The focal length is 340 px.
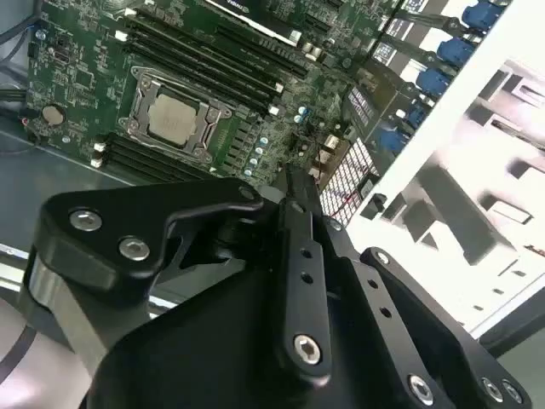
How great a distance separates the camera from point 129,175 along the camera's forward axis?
37.7cm

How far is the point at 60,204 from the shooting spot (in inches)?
2.98

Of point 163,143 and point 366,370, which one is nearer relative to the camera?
point 366,370

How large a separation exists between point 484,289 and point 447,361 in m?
0.47

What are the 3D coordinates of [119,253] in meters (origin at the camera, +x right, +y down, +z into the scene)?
(-0.032, 0.011, 0.072)

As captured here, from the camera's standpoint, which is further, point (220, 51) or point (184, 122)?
point (184, 122)

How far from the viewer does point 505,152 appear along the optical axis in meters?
0.36

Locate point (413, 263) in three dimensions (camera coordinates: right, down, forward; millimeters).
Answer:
(193, 84, 457)

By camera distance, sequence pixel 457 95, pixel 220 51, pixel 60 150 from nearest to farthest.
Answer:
pixel 457 95 → pixel 220 51 → pixel 60 150

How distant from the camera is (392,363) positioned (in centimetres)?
6.9

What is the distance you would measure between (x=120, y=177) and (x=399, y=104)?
0.989ft

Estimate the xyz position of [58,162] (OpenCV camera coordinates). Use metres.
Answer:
(-0.226, -0.042, 0.354)

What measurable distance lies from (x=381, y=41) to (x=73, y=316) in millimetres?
307

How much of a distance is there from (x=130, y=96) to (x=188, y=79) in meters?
0.06

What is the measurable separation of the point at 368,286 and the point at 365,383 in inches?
1.08

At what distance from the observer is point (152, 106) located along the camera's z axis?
1.087 ft

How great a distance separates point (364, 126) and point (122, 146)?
0.833 feet

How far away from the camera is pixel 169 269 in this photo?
9.7 cm

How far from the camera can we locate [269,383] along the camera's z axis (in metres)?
0.06

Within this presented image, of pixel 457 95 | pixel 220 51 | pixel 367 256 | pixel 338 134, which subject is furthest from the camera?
pixel 338 134

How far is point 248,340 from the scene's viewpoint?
0.232ft

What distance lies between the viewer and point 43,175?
0.33 meters
